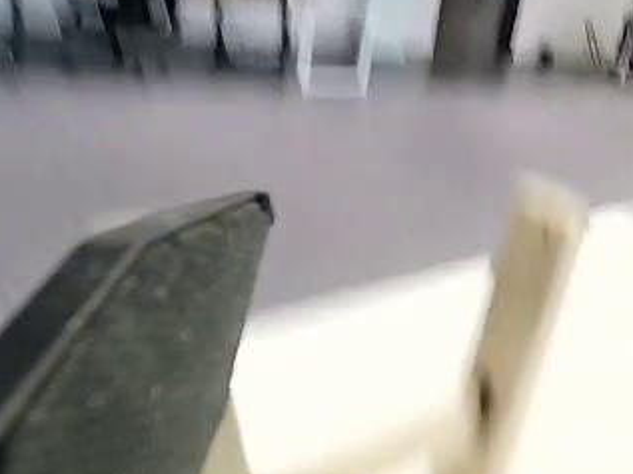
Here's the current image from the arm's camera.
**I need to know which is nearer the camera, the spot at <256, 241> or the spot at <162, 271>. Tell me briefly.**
The spot at <162, 271> is closest.

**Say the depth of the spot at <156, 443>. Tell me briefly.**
That's 7.1cm.

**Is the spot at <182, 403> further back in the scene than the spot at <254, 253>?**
No.

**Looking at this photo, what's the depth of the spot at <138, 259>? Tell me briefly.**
The spot at <138, 259> sits about 6.8cm away.

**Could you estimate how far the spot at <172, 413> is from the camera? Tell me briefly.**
Looks like 7.4cm.

